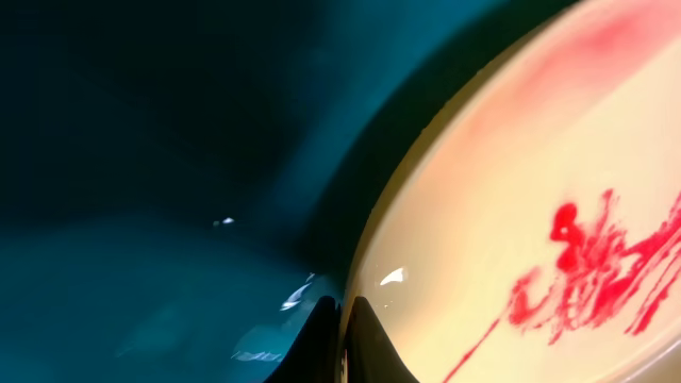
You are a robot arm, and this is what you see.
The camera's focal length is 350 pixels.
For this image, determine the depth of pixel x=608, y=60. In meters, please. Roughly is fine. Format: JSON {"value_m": 0.08}
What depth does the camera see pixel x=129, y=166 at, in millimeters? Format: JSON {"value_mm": 76}
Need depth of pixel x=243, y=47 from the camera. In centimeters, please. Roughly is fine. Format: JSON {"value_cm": 7}
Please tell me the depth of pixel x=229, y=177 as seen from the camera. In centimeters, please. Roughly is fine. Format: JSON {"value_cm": 8}
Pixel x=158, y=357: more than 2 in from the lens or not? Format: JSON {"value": true}
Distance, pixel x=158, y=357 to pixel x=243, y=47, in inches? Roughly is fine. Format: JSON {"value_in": 4}
